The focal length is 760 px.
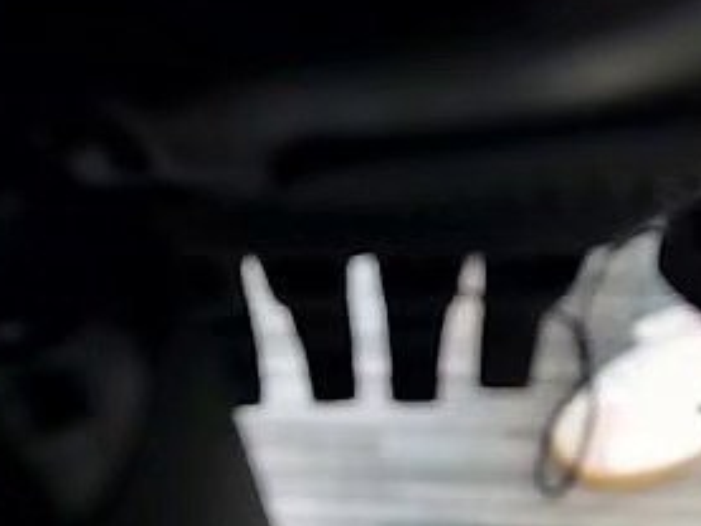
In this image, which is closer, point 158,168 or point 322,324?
point 158,168

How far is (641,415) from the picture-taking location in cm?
58.5

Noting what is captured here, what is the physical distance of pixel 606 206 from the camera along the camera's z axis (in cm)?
6.6

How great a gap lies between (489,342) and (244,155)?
0.243 ft

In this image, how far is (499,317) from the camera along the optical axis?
11.5cm

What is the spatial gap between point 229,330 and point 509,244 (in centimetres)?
3.3

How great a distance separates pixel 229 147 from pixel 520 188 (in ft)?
0.08

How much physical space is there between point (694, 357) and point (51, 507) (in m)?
0.63

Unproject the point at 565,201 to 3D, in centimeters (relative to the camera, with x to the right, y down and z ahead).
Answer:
(1.8, -0.5, 6.5)

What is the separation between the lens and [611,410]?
0.59m

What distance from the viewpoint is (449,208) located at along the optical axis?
6.5 cm

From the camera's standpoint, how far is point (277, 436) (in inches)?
25.15

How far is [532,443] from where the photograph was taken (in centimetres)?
59.0

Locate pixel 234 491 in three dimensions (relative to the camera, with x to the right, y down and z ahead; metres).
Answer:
(-0.013, 0.025, 0.080)

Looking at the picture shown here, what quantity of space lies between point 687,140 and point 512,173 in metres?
0.01

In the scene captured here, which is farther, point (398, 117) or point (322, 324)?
point (322, 324)

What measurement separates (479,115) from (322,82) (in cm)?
1.1

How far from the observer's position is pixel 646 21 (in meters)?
0.05

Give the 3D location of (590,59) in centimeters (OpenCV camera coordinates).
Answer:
(1.6, -1.3, 5.4)

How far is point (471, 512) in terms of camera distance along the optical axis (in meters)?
0.56

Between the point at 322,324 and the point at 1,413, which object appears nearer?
the point at 1,413
